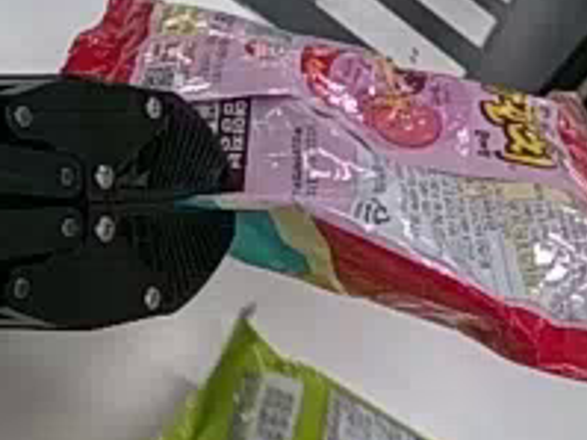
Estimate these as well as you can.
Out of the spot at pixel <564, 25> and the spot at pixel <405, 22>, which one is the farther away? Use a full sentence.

Between the spot at pixel <405, 22> and the spot at pixel <564, 25>, the one that lies farther from the camera is the spot at pixel <564, 25>.

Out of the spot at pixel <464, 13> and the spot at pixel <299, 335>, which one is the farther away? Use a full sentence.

Between the spot at pixel <299, 335> and the spot at pixel <464, 13>, the one that lies farther from the camera is the spot at pixel <464, 13>.

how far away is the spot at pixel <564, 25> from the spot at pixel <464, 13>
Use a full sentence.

The real-world distance between the spot at pixel <464, 13> and the spot at pixel <564, 25> is approximately 127.9 cm.

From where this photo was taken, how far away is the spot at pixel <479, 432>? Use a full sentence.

In this image, the depth of the spot at pixel <479, 432> is roughly 42.3 cm.

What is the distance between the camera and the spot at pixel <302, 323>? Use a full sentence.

Measured from the camera, the spot at pixel <302, 323> is 41.6 cm away.

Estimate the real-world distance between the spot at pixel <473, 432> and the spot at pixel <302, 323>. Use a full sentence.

The real-world distance between the spot at pixel <473, 432> and the spot at pixel <302, 323> is approximately 13.8 cm.

